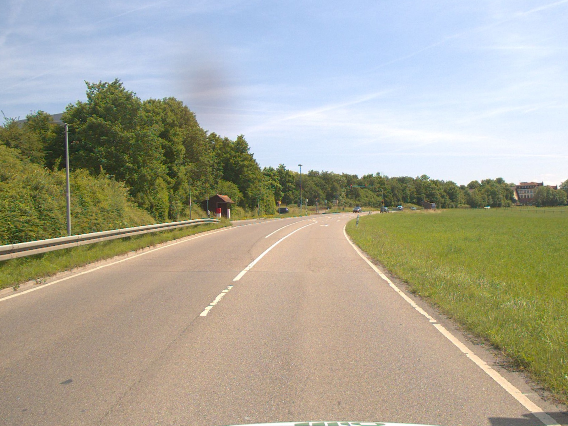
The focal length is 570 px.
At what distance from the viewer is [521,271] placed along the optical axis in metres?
13.1

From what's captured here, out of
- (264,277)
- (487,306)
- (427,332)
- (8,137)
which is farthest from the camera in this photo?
(8,137)

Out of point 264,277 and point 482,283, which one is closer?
point 482,283

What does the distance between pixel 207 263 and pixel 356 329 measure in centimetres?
935

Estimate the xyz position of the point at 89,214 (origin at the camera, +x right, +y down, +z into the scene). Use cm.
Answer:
(-956, 5, 2874)

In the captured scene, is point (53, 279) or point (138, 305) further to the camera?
point (53, 279)

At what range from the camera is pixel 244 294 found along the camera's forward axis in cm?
1037

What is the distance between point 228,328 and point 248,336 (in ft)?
1.87

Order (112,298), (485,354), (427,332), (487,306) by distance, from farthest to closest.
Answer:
(112,298) → (487,306) → (427,332) → (485,354)

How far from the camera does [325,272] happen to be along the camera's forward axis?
13992 mm

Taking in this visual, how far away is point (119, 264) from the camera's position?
54.0 ft

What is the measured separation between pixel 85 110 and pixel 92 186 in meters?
18.3

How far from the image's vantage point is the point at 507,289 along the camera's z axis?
974 centimetres

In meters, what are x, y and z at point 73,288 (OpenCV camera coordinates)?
(-4.10, 1.40, 11.38)

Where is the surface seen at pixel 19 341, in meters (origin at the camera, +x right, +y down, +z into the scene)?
(-3.10, 1.44, 6.87)

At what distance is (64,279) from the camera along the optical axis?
1282cm

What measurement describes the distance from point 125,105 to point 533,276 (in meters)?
34.6

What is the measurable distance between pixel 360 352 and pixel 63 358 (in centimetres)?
312

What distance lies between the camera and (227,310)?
8.62 metres

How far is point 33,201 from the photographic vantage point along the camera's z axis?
23.6 metres

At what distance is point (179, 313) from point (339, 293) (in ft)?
11.0

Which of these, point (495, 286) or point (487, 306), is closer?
point (487, 306)

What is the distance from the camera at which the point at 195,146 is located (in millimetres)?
67427
